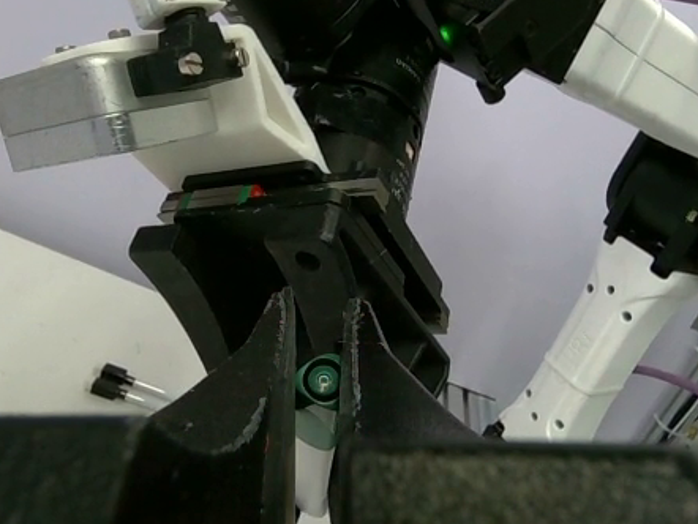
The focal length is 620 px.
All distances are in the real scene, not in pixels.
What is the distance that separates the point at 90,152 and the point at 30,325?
58.9 cm

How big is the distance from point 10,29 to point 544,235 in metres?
0.701

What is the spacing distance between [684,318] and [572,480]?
84.0 cm

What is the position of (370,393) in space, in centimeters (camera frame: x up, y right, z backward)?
(-1.9, 0.3, -8.8)

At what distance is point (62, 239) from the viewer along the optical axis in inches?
33.10

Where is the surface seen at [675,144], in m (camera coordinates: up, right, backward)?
(0.068, 0.189, -0.352)

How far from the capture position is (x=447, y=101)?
70.8cm

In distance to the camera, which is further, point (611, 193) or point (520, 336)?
point (520, 336)

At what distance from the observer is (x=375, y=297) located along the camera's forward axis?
0.197 meters

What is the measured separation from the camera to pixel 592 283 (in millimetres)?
444

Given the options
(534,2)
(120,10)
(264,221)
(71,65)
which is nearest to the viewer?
(71,65)

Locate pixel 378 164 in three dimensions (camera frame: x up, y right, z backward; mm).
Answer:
(34, 10, -216)

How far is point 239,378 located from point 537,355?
2.549ft

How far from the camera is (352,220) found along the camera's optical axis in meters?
0.180

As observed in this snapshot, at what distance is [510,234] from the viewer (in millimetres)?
759

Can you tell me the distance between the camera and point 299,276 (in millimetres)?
181

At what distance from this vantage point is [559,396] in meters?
0.445

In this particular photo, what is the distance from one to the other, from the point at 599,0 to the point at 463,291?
566 millimetres

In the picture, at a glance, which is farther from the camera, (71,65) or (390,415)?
(71,65)

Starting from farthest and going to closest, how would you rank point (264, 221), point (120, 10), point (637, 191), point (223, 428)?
point (120, 10), point (637, 191), point (264, 221), point (223, 428)

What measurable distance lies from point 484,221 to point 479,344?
6.73 inches

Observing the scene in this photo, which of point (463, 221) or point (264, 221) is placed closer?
point (264, 221)

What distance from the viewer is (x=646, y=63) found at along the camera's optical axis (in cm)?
29.8
